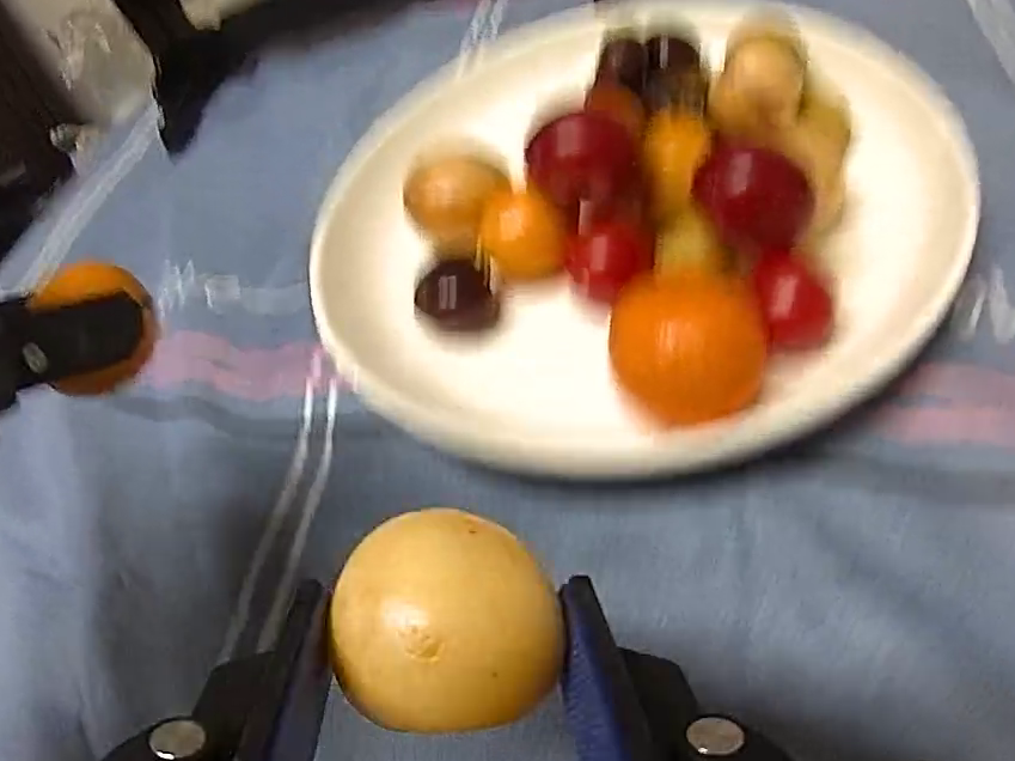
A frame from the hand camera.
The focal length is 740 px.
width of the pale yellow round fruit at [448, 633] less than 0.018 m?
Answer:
no
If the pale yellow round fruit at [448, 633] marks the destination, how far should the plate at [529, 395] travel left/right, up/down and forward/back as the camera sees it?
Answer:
0.026 m left / 0.038 m down / 0.141 m back
